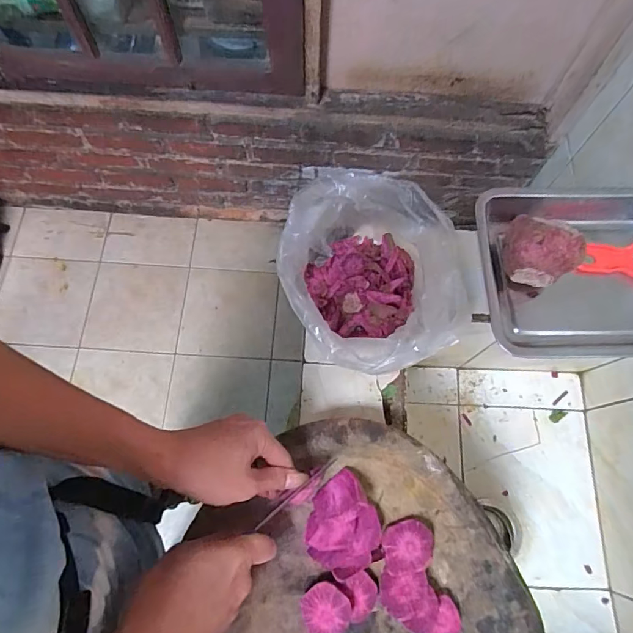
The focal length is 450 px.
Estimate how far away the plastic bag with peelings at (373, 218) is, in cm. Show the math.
Endpoints: (373, 172), (373, 375)
Real size ≈ 25.2 cm
Size in the image = 375 - 172 = 203 px
Distance = focal length * real size / size in the image = 450 * 25.2 / 203 = 55.9 cm
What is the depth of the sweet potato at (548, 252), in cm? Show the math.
Endpoints: (501, 252), (585, 252)
Real size ≈ 11.2 cm
Size in the image = 585 - 501 = 84 px
Distance = focal length * real size / size in the image = 450 * 11.2 / 84 = 60.0 cm
